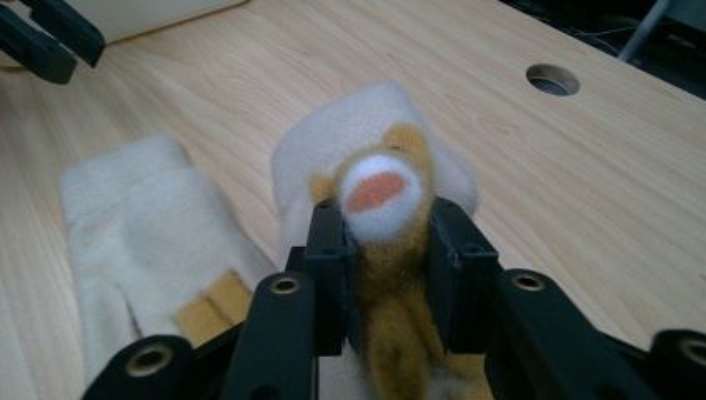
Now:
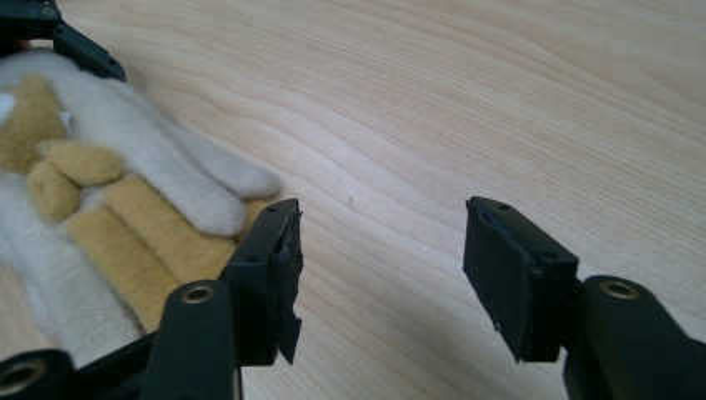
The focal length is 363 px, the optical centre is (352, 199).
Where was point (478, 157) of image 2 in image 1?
hidden
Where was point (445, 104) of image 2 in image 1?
hidden
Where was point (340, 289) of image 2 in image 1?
out of view
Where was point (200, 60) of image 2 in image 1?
[265, 160]
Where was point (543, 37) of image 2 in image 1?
[549, 236]
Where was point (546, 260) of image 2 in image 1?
on the gripper
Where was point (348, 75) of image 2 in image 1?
hidden
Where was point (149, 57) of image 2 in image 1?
[221, 140]
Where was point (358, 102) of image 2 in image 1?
hidden
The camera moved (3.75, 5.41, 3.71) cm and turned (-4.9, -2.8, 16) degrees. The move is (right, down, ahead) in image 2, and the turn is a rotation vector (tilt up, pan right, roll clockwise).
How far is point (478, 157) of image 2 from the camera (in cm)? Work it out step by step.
Same point in image 1: hidden, so can't triangulate
Depth by eye ≈ 16.5 cm
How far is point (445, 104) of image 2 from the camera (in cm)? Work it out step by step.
Same point in image 1: hidden, so can't triangulate
Depth by eye ≈ 18.3 cm
